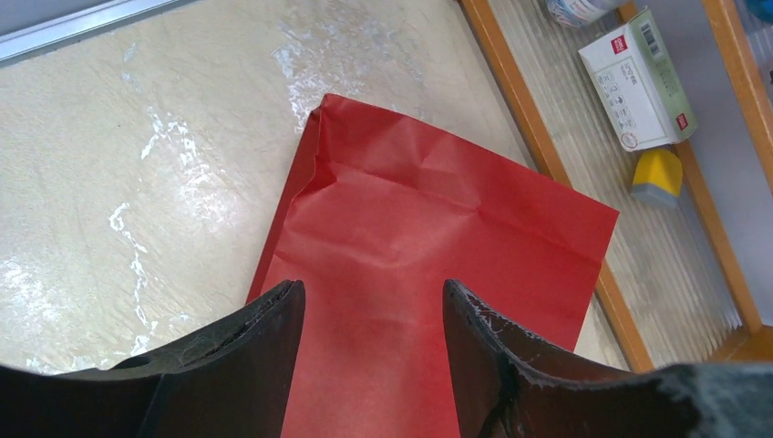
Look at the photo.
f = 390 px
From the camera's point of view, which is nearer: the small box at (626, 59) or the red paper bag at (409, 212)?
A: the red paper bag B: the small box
A
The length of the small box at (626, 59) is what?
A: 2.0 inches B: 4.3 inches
B
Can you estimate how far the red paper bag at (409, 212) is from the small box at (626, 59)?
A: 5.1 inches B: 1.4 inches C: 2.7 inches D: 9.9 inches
D
